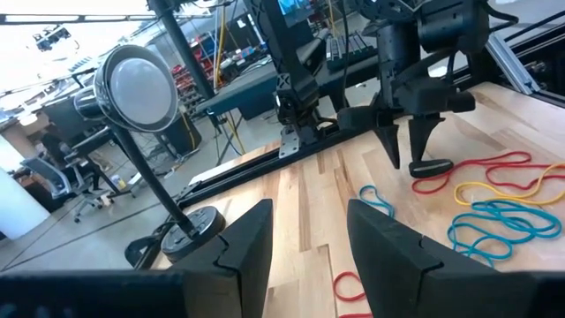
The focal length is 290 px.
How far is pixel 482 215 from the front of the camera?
31.1 centimetres

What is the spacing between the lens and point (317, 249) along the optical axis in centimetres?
38.5

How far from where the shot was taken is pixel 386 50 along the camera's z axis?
0.387 meters

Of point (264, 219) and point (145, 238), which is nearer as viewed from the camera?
point (264, 219)

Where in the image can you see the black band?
[433, 166]

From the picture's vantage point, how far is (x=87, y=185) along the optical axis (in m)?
4.031

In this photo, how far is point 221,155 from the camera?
3.598 m

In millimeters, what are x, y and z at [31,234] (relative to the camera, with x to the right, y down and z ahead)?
(-4102, 1178, 4575)

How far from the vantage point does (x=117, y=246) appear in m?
2.815

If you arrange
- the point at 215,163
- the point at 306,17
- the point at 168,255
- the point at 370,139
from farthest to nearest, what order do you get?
the point at 215,163 > the point at 306,17 > the point at 370,139 > the point at 168,255

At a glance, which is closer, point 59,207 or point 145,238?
point 145,238

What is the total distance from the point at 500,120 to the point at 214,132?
439.7 centimetres

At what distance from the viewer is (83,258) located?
2928 millimetres

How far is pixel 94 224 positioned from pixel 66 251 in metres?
0.423

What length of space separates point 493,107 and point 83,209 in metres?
5.347

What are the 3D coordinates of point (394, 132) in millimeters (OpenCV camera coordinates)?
(156, -42, 407)

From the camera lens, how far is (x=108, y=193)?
406.1 centimetres

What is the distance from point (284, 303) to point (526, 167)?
32.9 cm
